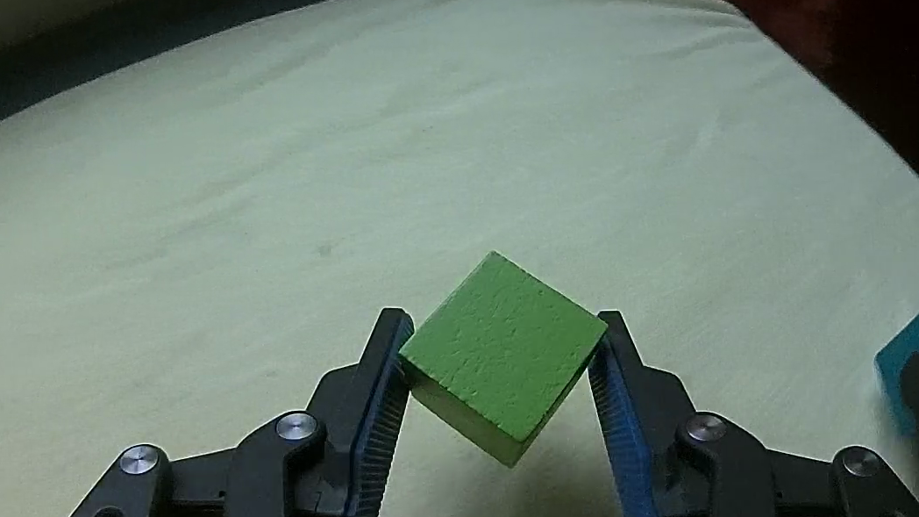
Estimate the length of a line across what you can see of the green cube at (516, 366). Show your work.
Actual span ≈ 2.7 cm
Edges: (437, 308), (561, 399)
Apparent span = √((561 − 437)² + (399 − 308)²) = 154 px
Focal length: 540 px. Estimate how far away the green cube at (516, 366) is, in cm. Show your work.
Depth = focal length × actual span ÷ apparent span = 540 × 2.7 ÷ 154 = 9.5 cm
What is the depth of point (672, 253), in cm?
17.7
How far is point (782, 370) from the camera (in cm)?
14.4
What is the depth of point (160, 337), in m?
0.156
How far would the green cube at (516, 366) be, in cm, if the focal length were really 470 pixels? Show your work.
Depth = focal length × actual span ÷ apparent span = 470 × 2.7 ÷ 154 = 8.2 cm
